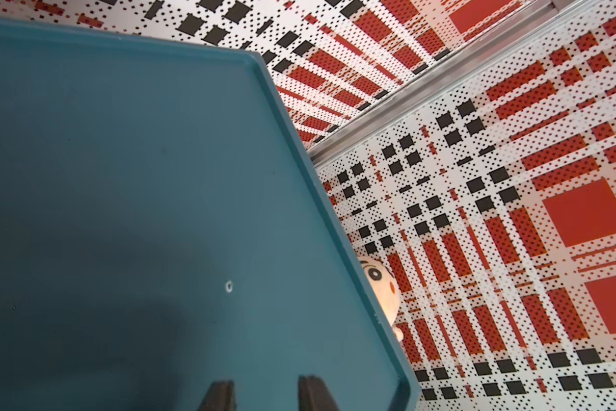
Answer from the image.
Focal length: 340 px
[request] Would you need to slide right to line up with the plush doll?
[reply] yes
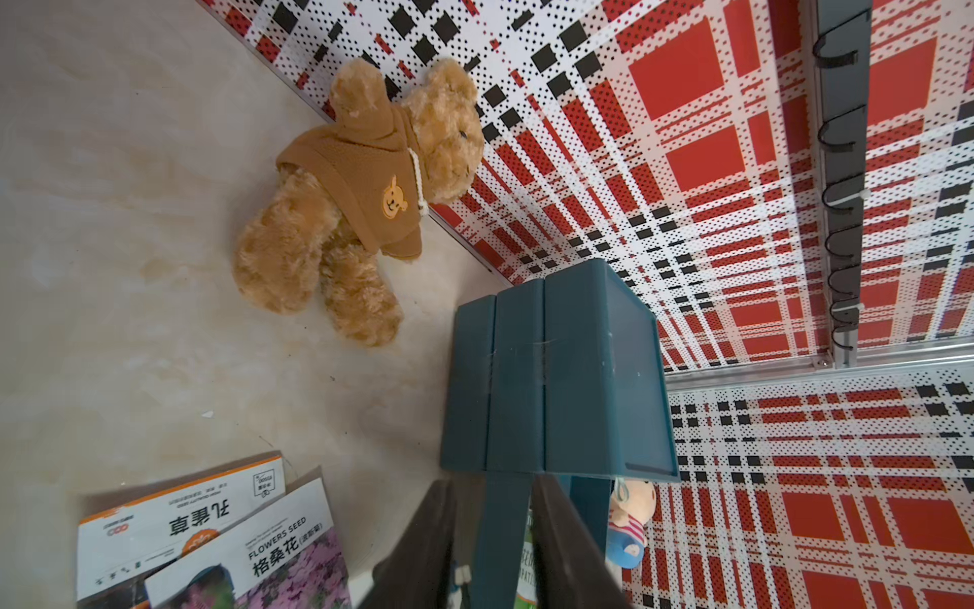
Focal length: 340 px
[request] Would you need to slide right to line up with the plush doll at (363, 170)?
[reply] no
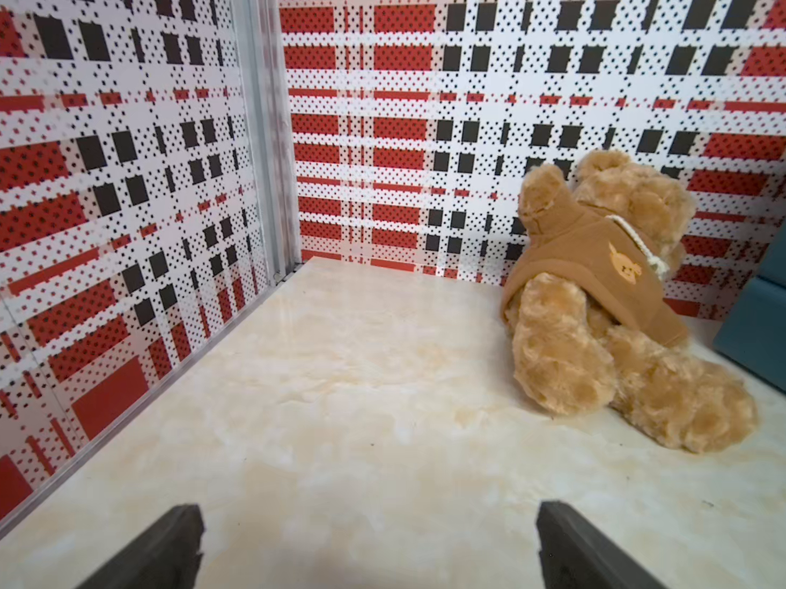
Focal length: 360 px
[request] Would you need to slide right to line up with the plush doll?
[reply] yes
